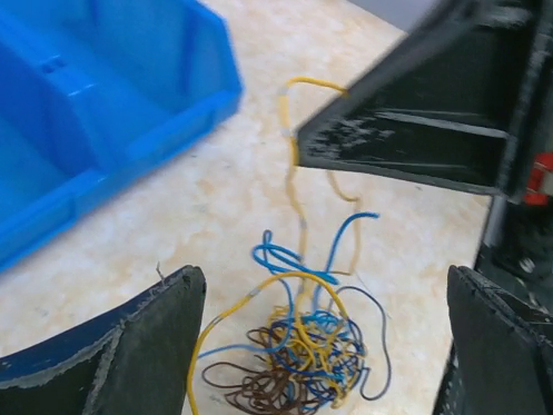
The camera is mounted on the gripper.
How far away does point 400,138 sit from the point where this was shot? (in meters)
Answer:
0.179
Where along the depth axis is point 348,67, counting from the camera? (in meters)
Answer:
0.633
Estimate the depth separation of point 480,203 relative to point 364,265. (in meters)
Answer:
0.085
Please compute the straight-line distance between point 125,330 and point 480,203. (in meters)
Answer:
0.528
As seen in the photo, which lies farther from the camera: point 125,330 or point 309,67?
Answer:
point 309,67
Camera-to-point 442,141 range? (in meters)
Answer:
0.178
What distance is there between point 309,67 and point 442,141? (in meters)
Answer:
0.462
